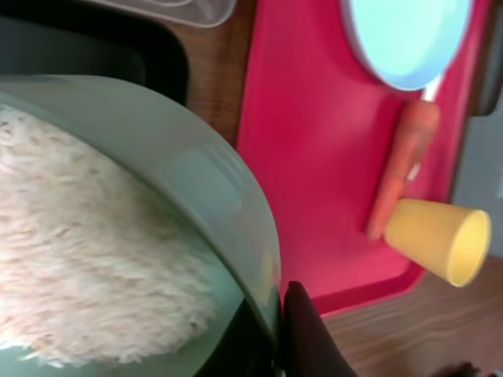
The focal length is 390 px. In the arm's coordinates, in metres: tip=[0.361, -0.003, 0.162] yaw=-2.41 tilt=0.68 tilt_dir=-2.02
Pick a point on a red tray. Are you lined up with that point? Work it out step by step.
Red tray: pixel (321, 108)
Where the gripper would land, going straight down: (103, 167)
Error right in the image ≈ 0.176 m
Error up in the image ≈ 0.027 m
Image right, in the arm's axes = (cos(yaw), sin(yaw)) = (cos(-2.41), sin(-2.41)) = (-0.744, -0.668)
Image up, in the arm's axes = (-sin(yaw), cos(yaw)) = (0.668, -0.744)
Move = error right × image right + error up × image up = 0.176 × (-0.744, -0.668) + 0.027 × (0.668, -0.744) = (-0.113, -0.138) m
New position = tip + move = (0.361, -0.003) + (-0.113, -0.138) = (0.248, -0.141) m
Distance to move = √((-0.113)² + (-0.138)²) = 0.178 m
Lined up (within 0.02 m)? 0.178 ≥ 0.02, so no
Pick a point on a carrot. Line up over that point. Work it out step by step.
Carrot: pixel (419, 114)
Where the gripper would land, going straight down: (103, 167)
Error right in the image ≈ 0.276 m
Error up in the image ≈ 0.020 m
Image right, in the arm's axes = (cos(yaw), sin(yaw)) = (cos(-2.41), sin(-2.41)) = (-0.744, -0.668)
Image up, in the arm's axes = (-sin(yaw), cos(yaw)) = (0.668, -0.744)
Move = error right × image right + error up × image up = 0.276 × (-0.744, -0.668) + 0.020 × (0.668, -0.744) = (-0.192, -0.199) m
New position = tip + move = (0.361, -0.003) + (-0.192, -0.199) = (0.169, -0.202) m
Distance to move = √((-0.192)² + (-0.199)²) = 0.277 m
Lined up to begin with (within 0.02 m)? 0.277 ≥ 0.02, so no
